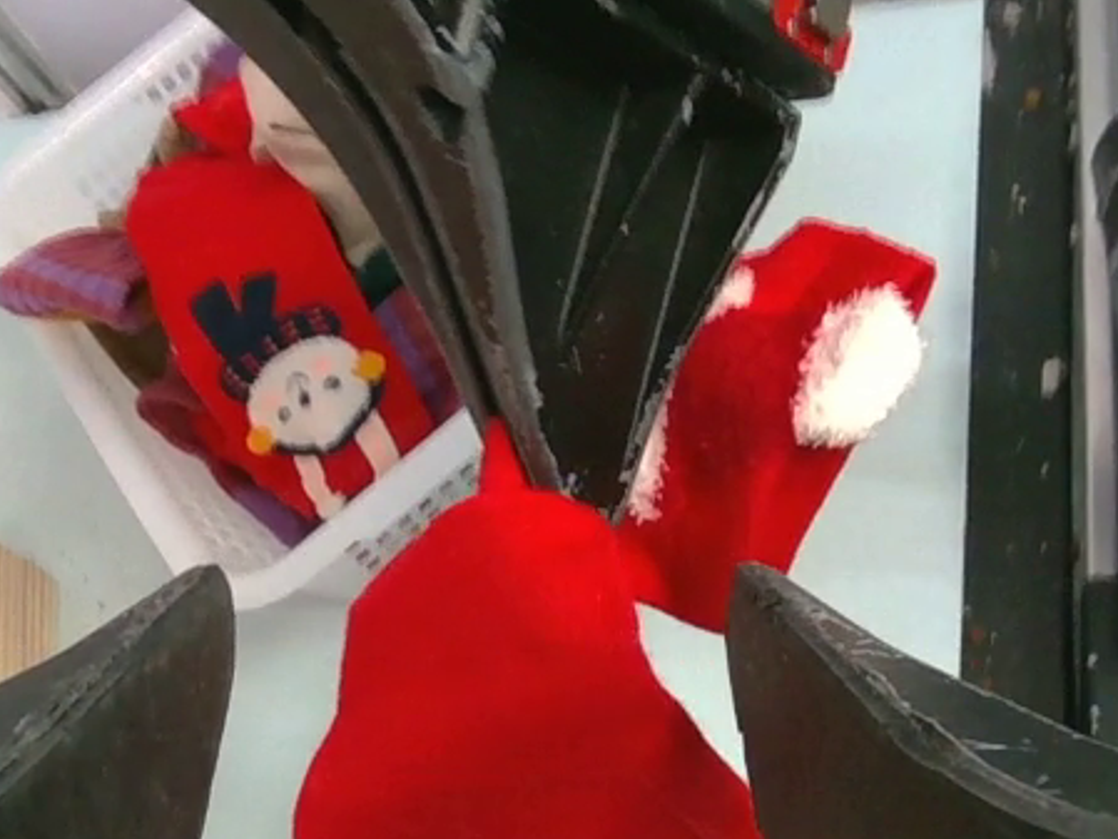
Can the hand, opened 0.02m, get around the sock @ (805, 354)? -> no
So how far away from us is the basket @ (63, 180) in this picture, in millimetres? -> 576
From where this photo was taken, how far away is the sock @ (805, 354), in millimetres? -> 174
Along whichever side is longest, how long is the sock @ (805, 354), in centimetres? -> 7.3
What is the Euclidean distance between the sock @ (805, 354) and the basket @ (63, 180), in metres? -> 0.510
